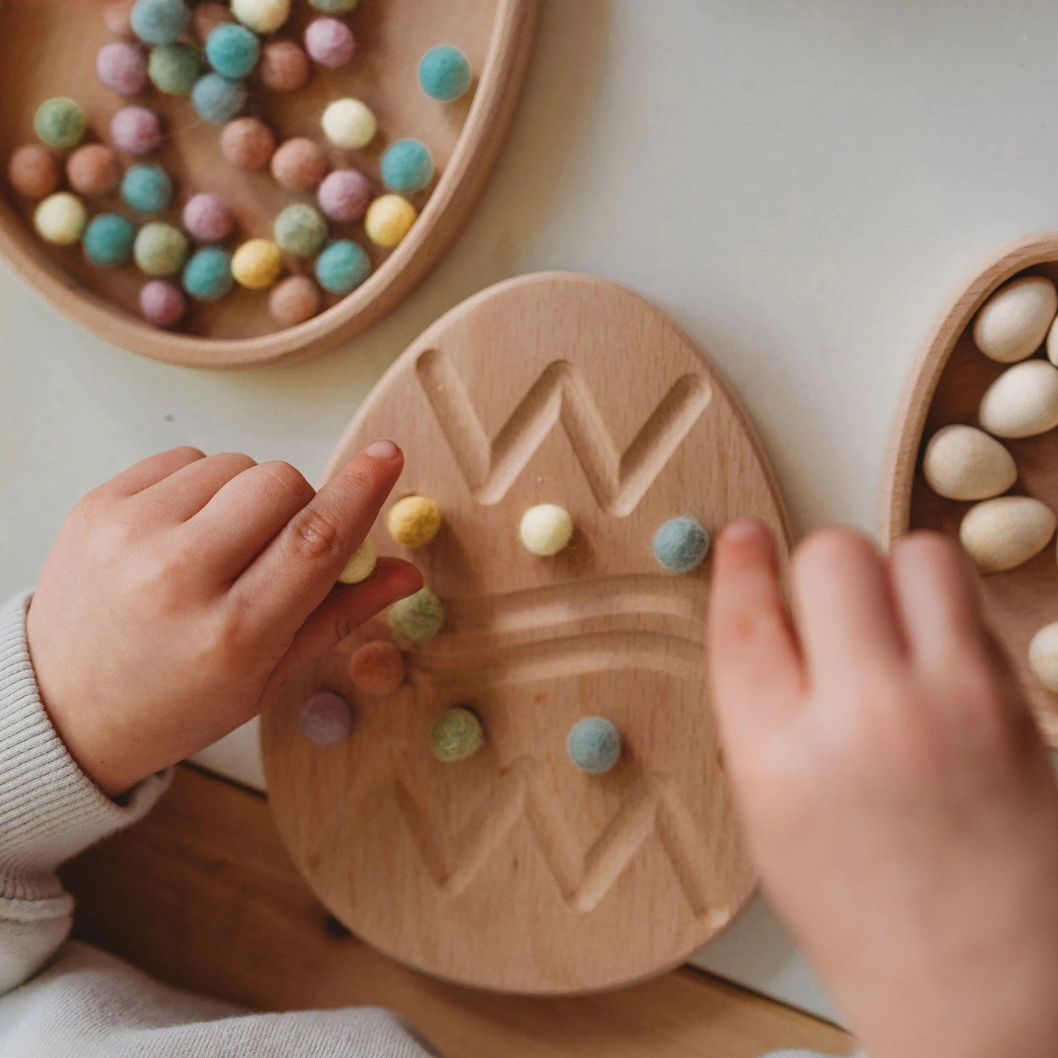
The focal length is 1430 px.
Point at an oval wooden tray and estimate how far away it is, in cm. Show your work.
Location: (537, 655)
Opposite edges: (495, 988), (585, 279)
Size in the image = sqrt((585 - 495)^2 + (988 - 279)^2) = 715 px
Actual size ≈ 19.5 cm
Distance from the camera = focal length * actual size / size in the image = 1430 * 19.5 / 715 = 39.0 cm
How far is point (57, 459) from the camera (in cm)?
43.7
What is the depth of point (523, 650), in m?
0.392
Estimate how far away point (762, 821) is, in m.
0.252
